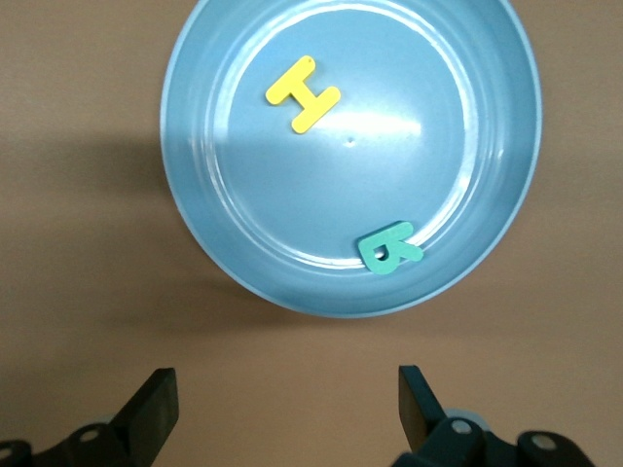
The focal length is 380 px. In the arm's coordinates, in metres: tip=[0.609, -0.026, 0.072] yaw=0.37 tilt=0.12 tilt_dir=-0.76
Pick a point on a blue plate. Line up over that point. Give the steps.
Blue plate: at (424, 150)
Spot straight below the gripper: (288, 303)
Offset right in the image: about 0.081 m
Offset up in the image: about 0.093 m
Image right, in the arm's axes = (cos(yaw), sin(yaw)) = (cos(0.37), sin(0.37)) = (0.932, 0.362)
Image up, in the arm's axes = (-sin(yaw), cos(yaw)) = (-0.362, 0.932)
Move = offset right * image right + offset up * image up = 0.081 * (0.932, 0.362) + 0.093 * (-0.362, 0.932) = (0.042, 0.116) m
New position = tip + move = (0.609, -0.026) + (0.042, 0.116) = (0.651, 0.090) m
Length of the move = sqrt(0.042^2 + 0.116^2) = 0.123 m
Lined up to begin with (within 0.02 m)? 0.123 >= 0.02, so no
